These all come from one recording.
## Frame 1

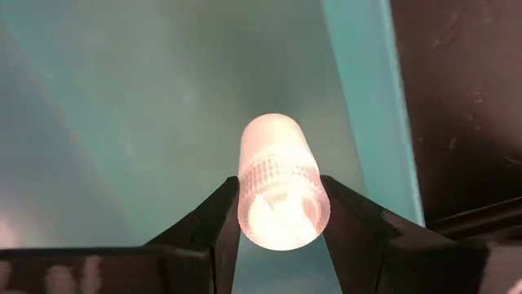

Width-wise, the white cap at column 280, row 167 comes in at 0.03 m.
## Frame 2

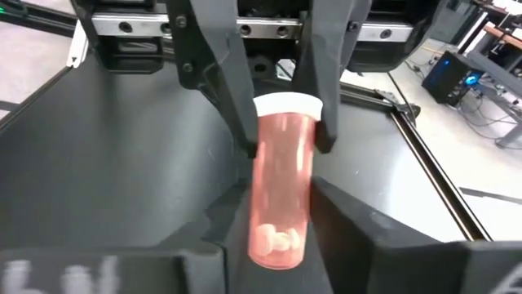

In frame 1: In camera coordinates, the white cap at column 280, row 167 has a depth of 0.10 m.
